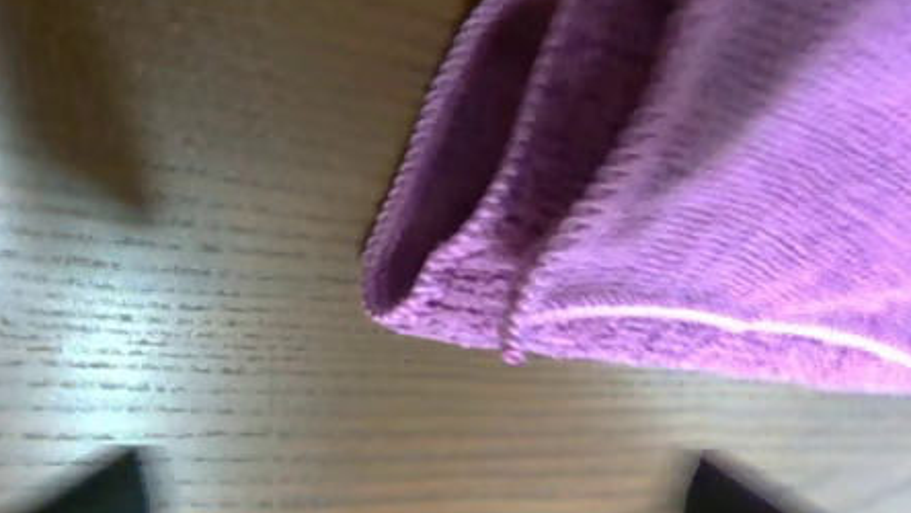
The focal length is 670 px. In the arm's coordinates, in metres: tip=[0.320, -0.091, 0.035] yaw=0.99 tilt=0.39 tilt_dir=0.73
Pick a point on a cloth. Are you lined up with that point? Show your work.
Cloth: pixel (729, 175)
Going straight down, the gripper lands at: (315, 295)
Error right in the image: about 0.080 m
Error up in the image: about 0.022 m
Image right, in the arm's axes = (cos(yaw), sin(yaw)) = (cos(0.99), sin(0.99)) = (0.549, 0.836)
Image up, in the arm's axes = (-sin(yaw), cos(yaw)) = (-0.836, 0.549)
Move = error right * image right + error up * image up = 0.080 * (0.549, 0.836) + 0.022 * (-0.836, 0.549) = (0.026, 0.079) m
Target = tip + move = (0.320, -0.091) + (0.026, 0.079) = (0.346, -0.012) m
Length of the move = sqrt(0.026^2 + 0.079^2) = 0.083 m
Lined up (within 0.02 m)? 0.083 >= 0.02, so no
